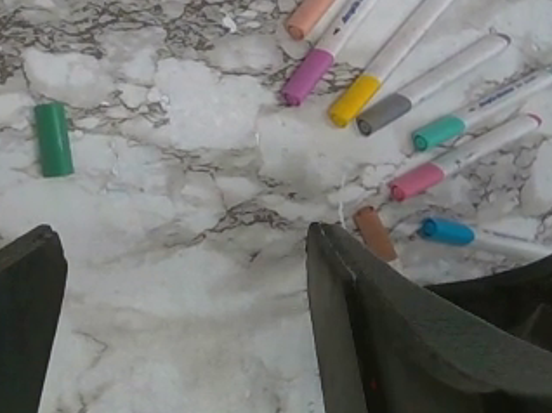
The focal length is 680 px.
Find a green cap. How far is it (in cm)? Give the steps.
Position in the image: (49, 115)
Endpoints: (48, 103), (58, 175)
Apparent size = √((58 − 48)² + (175 − 103)²) = 73 px
Actual size ≈ 3.0 cm
Distance = focal length × actual size / apparent size = 680 × 3.0 / 73 = 27.9 cm
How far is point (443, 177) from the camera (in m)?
0.381
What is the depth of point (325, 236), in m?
0.133
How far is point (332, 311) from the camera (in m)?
0.119
